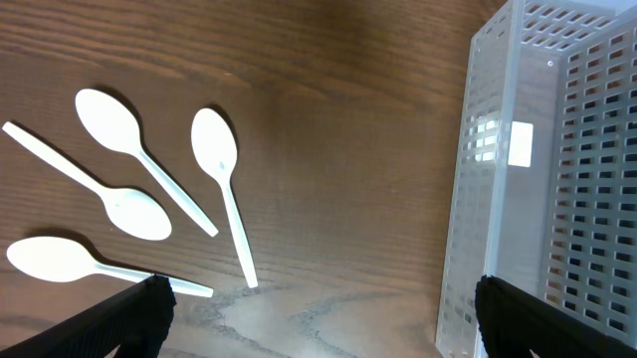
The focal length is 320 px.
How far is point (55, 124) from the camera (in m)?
0.286
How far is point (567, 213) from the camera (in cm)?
31.4
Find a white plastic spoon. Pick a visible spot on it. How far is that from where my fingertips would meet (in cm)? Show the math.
Where the fingertips would meet: pixel (317, 294), depth ~ 9.5 cm
White plastic spoon: pixel (109, 120), depth ~ 28.7 cm
Forward = object depth - fingertip depth = 28.7 - 9.5 = 19.2 cm
Right of the fingertips ~ -18.7 cm
Down from the fingertips ~ -8.7 cm
Straight-line distance = sqrt(forward**2 + right**2 + down**2) = sqrt(19.2**2 + (-18.7)**2 + (-8.7)**2) = 28.2 cm
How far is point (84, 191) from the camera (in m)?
0.287
